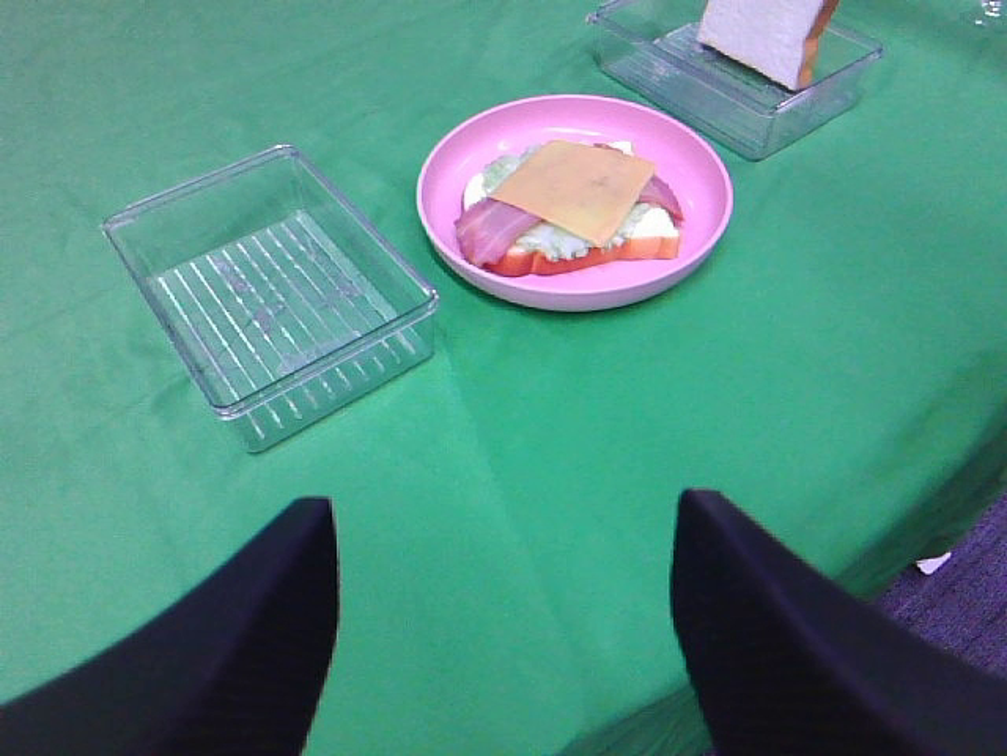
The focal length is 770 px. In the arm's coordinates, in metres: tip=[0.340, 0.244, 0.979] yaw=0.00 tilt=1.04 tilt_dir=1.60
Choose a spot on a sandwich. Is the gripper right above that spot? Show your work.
Sandwich: at (554, 208)
Going straight down, the gripper lands: below the image
Error right in the image ≈ 0.031 m
Error up in the image ≈ 0.334 m
Image right, in the arm's axes = (cos(yaw), sin(yaw)) = (cos(0.00), sin(0.00)) = (1.000, 0.000)
Image up, in the arm's axes = (-sin(yaw), cos(yaw)) = (0.000, 1.000)
Move = error right * image right + error up * image up = 0.031 * (1.000, 0.000) + 0.334 * (0.000, 1.000) = (0.031, 0.334) m
New position = tip + move = (0.340, 0.244) + (0.031, 0.334) = (0.371, 0.578) m
Distance to move = sqrt(0.031^2 + 0.334^2) = 0.335 m
Lined up (within 0.02 m)? 0.335 >= 0.02, so no
